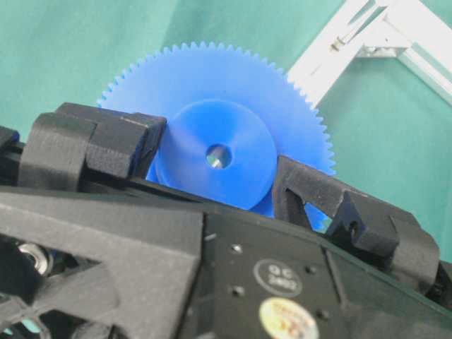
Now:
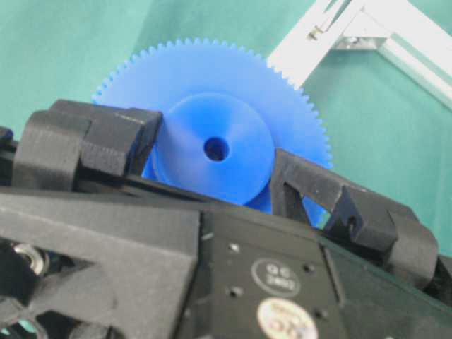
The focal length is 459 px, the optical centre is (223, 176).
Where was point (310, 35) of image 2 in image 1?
[332, 46]
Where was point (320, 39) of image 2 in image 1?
[342, 50]
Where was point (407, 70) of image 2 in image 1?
[426, 79]
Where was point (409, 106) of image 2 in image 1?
[425, 115]
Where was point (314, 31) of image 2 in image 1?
[336, 42]
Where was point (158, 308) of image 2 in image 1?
moved
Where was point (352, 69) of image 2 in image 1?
[370, 75]
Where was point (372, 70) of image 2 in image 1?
[390, 77]
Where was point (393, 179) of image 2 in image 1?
[406, 188]
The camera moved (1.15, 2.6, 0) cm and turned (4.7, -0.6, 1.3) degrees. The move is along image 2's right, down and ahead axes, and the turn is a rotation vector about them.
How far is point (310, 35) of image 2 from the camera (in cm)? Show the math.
In image 1: (332, 46)
Lens distortion: small
Without the rotation = (332, 46) rotated by (-4.7, 0.6, -1.3) degrees = (332, 83)
Disparity in y = 83 - 35 = 48 px
Pixels from centre = 83 - 176 = -93 px
Depth = (focal length · move down - pixels from centre · move ahead) / disparity = (459 · 2.6 - (-93) · 0) / 48 = (1193.4 - 0) / 48 = 1193.4 / 48 = 24.9 cm
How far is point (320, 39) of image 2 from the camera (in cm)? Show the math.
In image 1: (342, 50)
Lens distortion: small
Without the rotation = (342, 50) rotated by (-4.7, 0.6, -1.3) degrees = (342, 87)
Disparity in y = 87 - 39 = 48 px
Pixels from centre = 87 - 176 = -89 px
Depth = (focal length · move down - pixels from centre · move ahead) / disparity = (459 · 2.6 - (-89) · 0) / 48 = (1193.4 - 0) / 48 = 1193.4 / 48 = 24.9 cm
